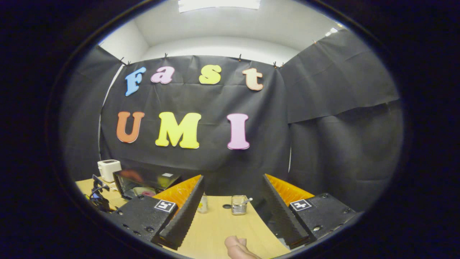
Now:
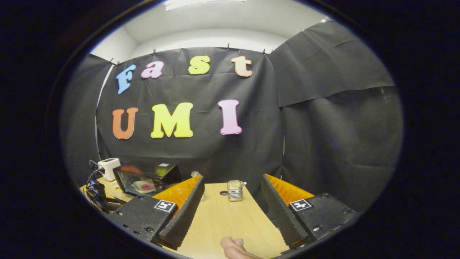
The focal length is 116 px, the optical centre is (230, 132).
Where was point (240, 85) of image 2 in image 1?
[250, 98]
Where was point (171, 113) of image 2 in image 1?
[178, 123]
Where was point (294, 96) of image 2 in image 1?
[303, 113]
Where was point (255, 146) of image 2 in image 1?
[261, 162]
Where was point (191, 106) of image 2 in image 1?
[199, 117]
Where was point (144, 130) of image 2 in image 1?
[149, 137]
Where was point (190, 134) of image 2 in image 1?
[196, 146]
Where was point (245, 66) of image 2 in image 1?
[256, 79]
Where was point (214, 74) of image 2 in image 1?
[224, 86]
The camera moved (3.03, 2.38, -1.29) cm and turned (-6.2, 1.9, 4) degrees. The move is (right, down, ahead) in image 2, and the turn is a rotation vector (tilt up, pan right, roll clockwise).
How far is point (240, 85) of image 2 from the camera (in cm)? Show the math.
Match in image 1: (250, 98)
Lens distortion: too large to triangulate
Depth by eye ≈ 91.8 cm
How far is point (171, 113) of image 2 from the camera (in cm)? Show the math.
Match in image 1: (178, 123)
Lens distortion: too large to triangulate
Depth by eye ≈ 80.7 cm
